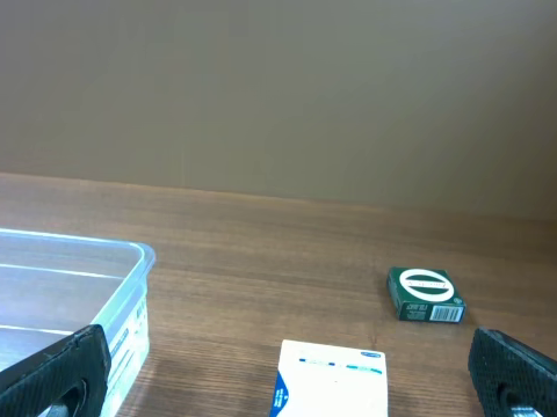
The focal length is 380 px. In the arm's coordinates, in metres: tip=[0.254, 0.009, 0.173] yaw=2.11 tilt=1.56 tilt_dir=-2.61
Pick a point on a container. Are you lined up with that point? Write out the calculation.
Container: pixel (28, 284)
Going straight down, the gripper lands: below the picture
Offset right in the picture ≈ -0.200 m
Offset up in the picture ≈ 0.163 m
Picture right, in the arm's axes = (cos(yaw), sin(yaw)) = (cos(2.11), sin(2.11)) = (-0.513, 0.858)
Picture up, in the arm's axes = (-sin(yaw), cos(yaw)) = (-0.858, -0.513)
Move = offset right * picture right + offset up * picture up = -0.200 * (-0.513, 0.858) + 0.163 * (-0.858, -0.513) = (-0.037, -0.255) m
Goal = tip + move = (0.254, 0.009) + (-0.037, -0.255) = (0.217, -0.246) m
Distance to move = sqrt((-0.037)^2 + (-0.255)^2) = 0.258 m
Lined up (within 0.02 m)? 0.258 >= 0.02, so no
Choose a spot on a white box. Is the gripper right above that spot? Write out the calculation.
White box: pixel (332, 378)
Going straight down, the gripper lands: below the picture
Offset right in the picture ≈ 0.035 m
Offset up in the picture ≈ 0.114 m
Picture right, in the arm's axes = (cos(yaw), sin(yaw)) = (cos(2.11), sin(2.11)) = (-0.513, 0.858)
Picture up, in the arm's axes = (-sin(yaw), cos(yaw)) = (-0.858, -0.513)
Move = offset right * picture right + offset up * picture up = 0.035 * (-0.513, 0.858) + 0.114 * (-0.858, -0.513) = (-0.116, -0.028) m
Goal = tip + move = (0.254, 0.009) + (-0.116, -0.028) = (0.138, -0.019) m
Distance to move = sqrt((-0.116)^2 + (-0.028)^2) = 0.119 m
Lined up (within 0.02 m)? 0.119 >= 0.02, so no
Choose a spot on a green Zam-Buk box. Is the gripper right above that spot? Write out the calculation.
Green Zam-Buk box: pixel (427, 300)
Going straight down, the gripper lands: below the picture
Offset right in the picture ≈ 0.141 m
Offset up in the picture ≈ 0.229 m
Picture right, in the arm's axes = (cos(yaw), sin(yaw)) = (cos(2.11), sin(2.11)) = (-0.513, 0.858)
Picture up, in the arm's axes = (-sin(yaw), cos(yaw)) = (-0.858, -0.513)
Move = offset right * picture right + offset up * picture up = 0.141 * (-0.513, 0.858) + 0.229 * (-0.858, -0.513) = (-0.269, 0.004) m
Goal = tip + move = (0.254, 0.009) + (-0.269, 0.004) = (-0.015, 0.013) m
Distance to move = sqrt((-0.269)^2 + 0.004^2) = 0.269 m
Lined up (within 0.02 m)? 0.269 >= 0.02, so no
